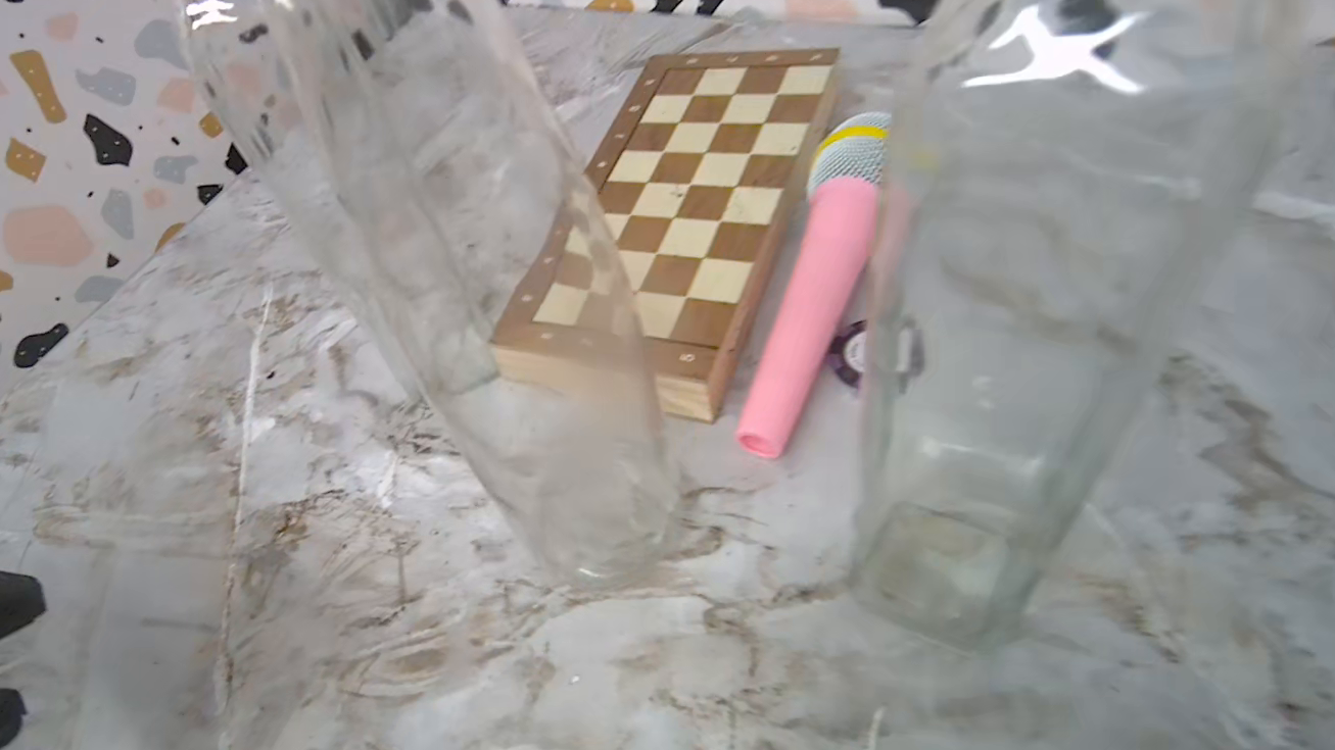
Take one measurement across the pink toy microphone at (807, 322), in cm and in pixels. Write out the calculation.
Physical size ~ 16.8 cm
Edges: (769, 457), (868, 112)
Size in the image = sqrt((868 - 769)**2 + (457 - 112)**2) = 359 px
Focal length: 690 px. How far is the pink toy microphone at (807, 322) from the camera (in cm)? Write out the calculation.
Depth = focal length * physical size / size in the image = 690 * 16.8 / 359 = 32.3 cm
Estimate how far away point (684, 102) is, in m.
0.414
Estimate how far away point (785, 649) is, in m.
0.260
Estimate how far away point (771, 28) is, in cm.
49.0
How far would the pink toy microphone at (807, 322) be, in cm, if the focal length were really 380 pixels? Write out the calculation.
Depth = focal length * physical size / size in the image = 380 * 16.8 / 359 = 17.8 cm
